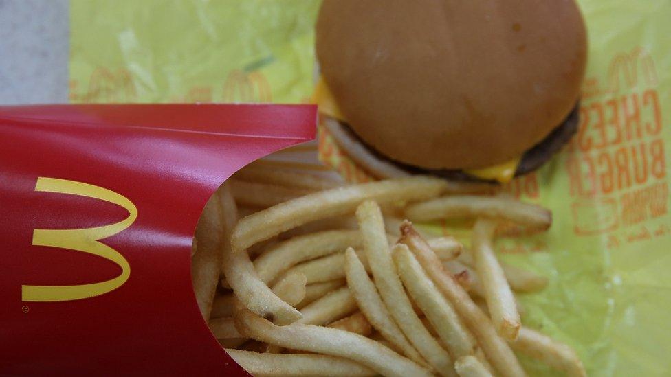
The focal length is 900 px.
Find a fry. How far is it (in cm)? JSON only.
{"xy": [328, 207], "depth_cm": 27.8}
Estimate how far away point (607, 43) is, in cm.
34.1
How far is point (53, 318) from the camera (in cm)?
24.8
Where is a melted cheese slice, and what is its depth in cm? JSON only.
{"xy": [481, 173], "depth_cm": 32.2}
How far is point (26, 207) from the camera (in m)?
0.245
